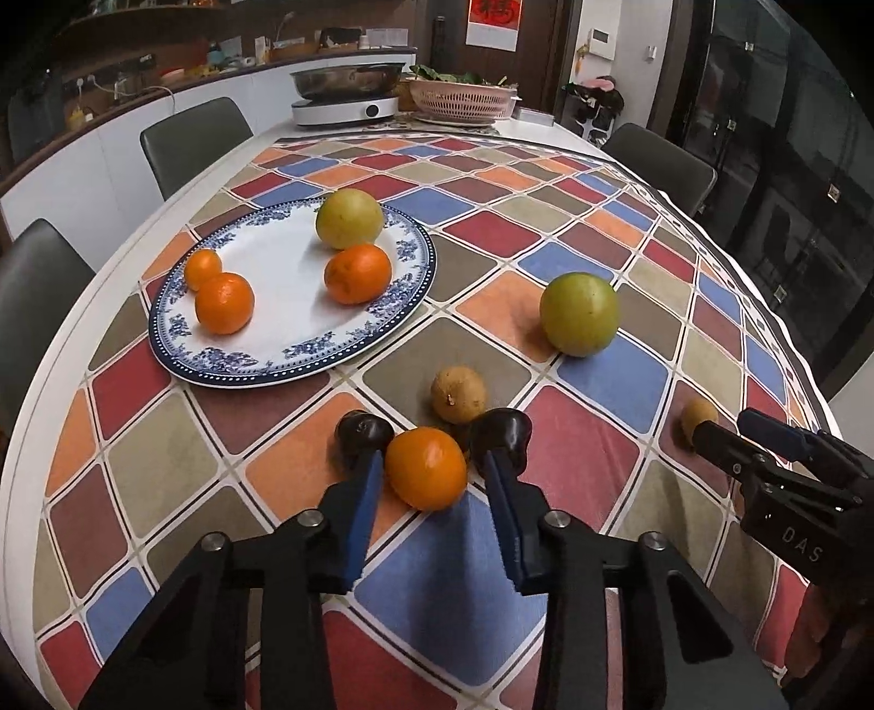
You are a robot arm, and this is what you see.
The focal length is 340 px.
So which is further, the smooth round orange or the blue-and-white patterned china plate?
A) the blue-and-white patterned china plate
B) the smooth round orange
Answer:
A) the blue-and-white patterned china plate
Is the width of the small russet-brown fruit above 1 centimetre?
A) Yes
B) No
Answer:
A) Yes
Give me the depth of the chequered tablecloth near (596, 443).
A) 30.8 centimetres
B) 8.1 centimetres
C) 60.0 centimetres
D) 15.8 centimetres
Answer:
D) 15.8 centimetres
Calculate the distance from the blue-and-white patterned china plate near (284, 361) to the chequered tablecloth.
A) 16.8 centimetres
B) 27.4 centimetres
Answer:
A) 16.8 centimetres
